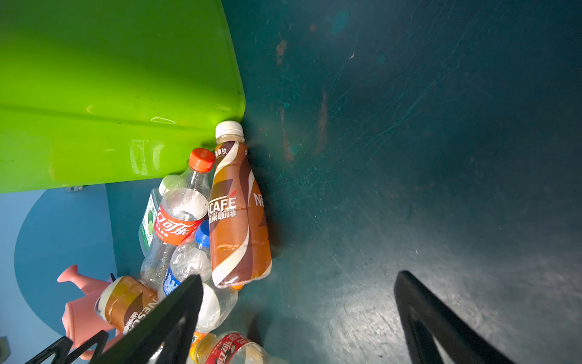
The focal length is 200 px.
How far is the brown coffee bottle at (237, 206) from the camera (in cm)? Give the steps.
Real size ~ 16.4 cm
Endpoints: (232, 121), (242, 284)
Size in pixels = sqrt((242 - 232)**2 + (284 - 121)**2) = 163 px
Depth = focal length * real size / size in pixels = 200 * 16.4 / 163 = 20.1 cm
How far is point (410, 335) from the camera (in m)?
0.08
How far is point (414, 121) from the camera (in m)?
0.15
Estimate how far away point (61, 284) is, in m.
0.59
